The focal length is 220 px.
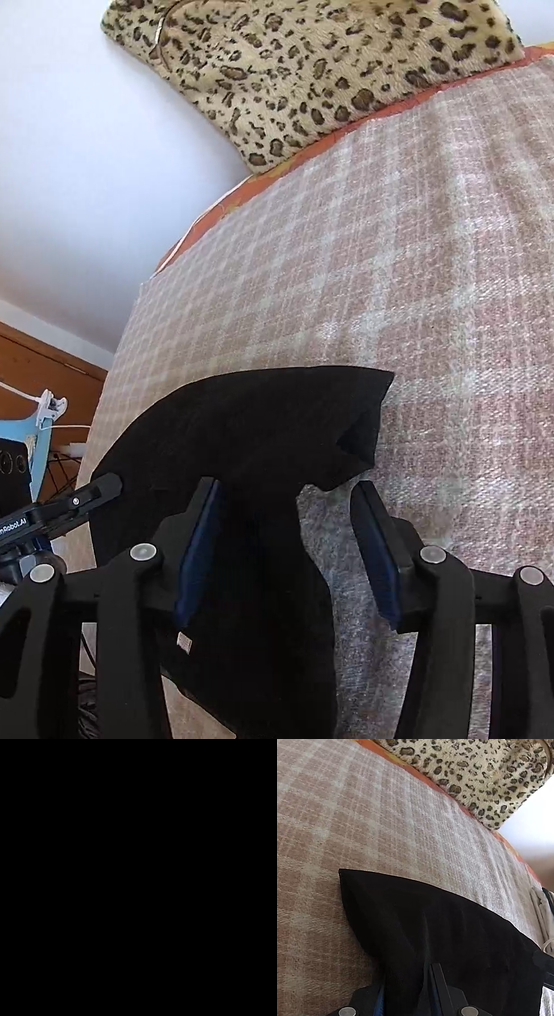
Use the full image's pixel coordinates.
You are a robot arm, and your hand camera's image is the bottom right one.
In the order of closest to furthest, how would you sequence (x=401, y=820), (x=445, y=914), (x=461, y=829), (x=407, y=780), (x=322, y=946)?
(x=322, y=946)
(x=445, y=914)
(x=401, y=820)
(x=407, y=780)
(x=461, y=829)

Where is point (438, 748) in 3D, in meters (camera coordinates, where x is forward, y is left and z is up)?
(0.384, -0.046, 0.256)

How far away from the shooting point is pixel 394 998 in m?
0.099

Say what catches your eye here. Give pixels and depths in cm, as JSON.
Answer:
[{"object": "small black garment", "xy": [441, 933], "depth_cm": 15.2}, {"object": "leopard-print cushion", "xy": [478, 744], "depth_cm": 39.3}]

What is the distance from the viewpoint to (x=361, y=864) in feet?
0.588

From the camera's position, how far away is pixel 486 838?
44.8 cm

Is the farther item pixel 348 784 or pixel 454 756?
pixel 454 756

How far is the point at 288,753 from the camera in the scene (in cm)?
19.0

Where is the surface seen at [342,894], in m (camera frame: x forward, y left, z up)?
(0.149, 0.051, -0.011)

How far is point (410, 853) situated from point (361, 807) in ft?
0.232

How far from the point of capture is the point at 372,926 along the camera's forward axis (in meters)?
0.115

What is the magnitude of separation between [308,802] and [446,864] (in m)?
0.172

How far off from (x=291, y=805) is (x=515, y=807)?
498 mm

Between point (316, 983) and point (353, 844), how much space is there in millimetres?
117

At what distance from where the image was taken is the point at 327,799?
19.2 cm

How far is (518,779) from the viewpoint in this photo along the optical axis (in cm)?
44.9

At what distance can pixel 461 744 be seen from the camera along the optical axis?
38.8cm

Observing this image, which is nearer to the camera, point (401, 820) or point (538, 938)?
point (401, 820)
